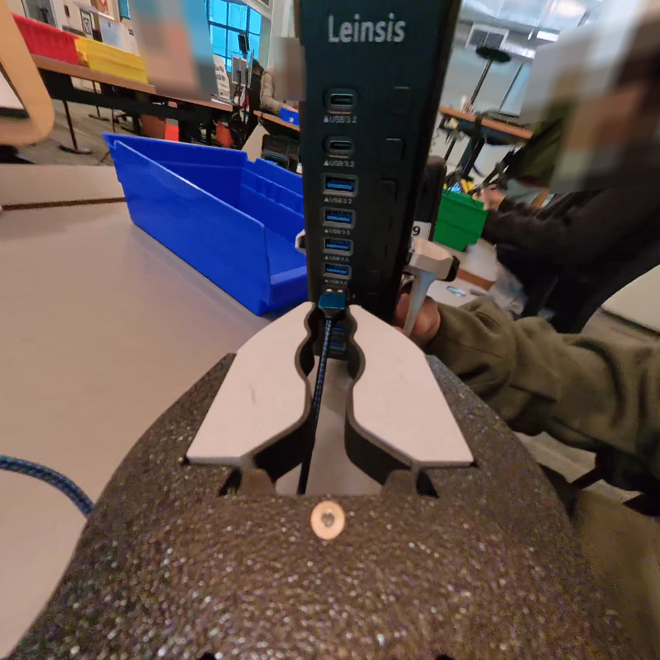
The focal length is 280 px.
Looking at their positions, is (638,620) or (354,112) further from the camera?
(638,620)

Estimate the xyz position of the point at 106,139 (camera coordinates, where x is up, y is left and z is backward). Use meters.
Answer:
(0.225, 0.264, -0.327)

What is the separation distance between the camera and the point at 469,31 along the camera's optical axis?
183.72 inches

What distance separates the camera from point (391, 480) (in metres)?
0.06

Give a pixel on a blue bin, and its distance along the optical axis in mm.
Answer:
(199, 214), 278 mm

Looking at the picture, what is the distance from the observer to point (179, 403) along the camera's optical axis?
0.250 ft

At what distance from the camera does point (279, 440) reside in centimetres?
6.7

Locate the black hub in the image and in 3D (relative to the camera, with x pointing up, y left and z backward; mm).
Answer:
(372, 161), at (64, -16, -105)

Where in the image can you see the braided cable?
[321,374]

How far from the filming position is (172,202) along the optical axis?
0.982ft

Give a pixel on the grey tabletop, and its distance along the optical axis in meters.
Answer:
[71, 321], 0.229 meters

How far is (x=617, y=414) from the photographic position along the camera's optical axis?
25.1cm

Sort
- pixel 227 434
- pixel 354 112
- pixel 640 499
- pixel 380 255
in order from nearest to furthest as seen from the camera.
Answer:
pixel 227 434
pixel 354 112
pixel 380 255
pixel 640 499

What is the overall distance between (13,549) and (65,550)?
2.0 cm

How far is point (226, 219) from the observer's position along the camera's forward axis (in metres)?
0.25

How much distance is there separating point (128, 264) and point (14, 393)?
7.12 inches

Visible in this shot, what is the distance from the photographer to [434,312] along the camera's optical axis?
222 millimetres

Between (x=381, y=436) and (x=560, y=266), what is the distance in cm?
96.6

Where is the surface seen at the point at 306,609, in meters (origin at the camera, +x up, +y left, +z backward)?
(-0.040, 0.003, -0.040)

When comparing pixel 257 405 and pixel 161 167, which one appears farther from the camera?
pixel 161 167

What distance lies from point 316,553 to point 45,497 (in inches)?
6.96
